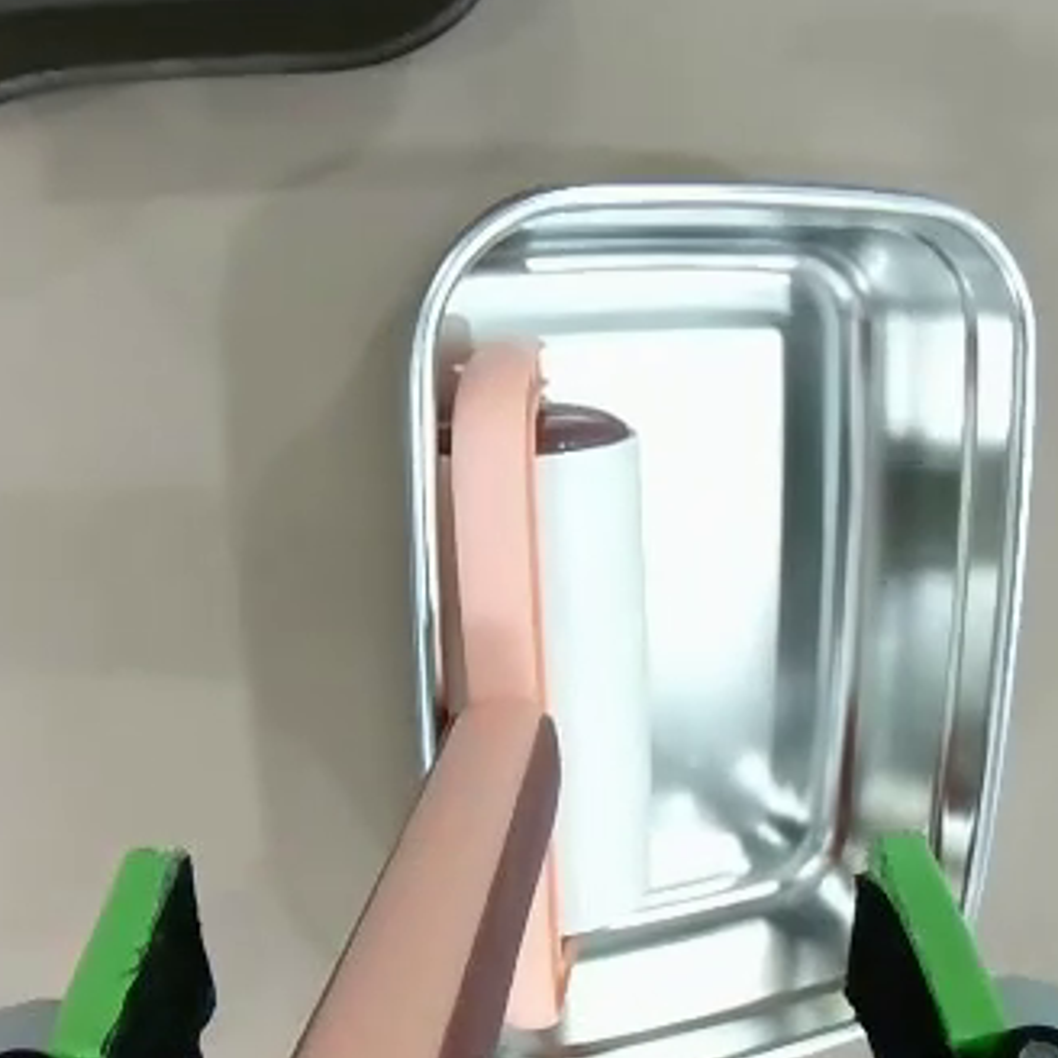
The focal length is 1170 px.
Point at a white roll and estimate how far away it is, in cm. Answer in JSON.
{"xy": [588, 472], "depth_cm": 20.8}
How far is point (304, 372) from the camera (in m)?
0.237
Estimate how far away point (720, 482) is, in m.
0.269
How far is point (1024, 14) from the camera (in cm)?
26.7
